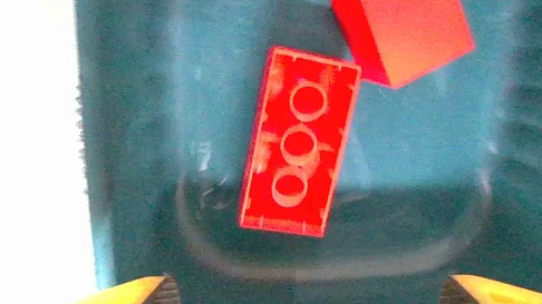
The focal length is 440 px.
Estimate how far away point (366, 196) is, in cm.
18.9
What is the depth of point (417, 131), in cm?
18.5
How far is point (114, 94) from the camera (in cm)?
11.4
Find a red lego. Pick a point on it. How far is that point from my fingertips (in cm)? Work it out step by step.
Where the fingertips would meet: pixel (308, 296), depth ≈ 9.4 cm
Red lego: pixel (308, 97), depth ≈ 15.3 cm
Ahead = object depth - fingertip depth = 15.3 - 9.4 = 5.9 cm
Right of the fingertips ≈ 0.1 cm
Down from the fingertips ≈ -4.8 cm
Distance = √(ahead² + right² + down²) = √(5.9² + 0.1² + (-4.8)²) = 7.6 cm
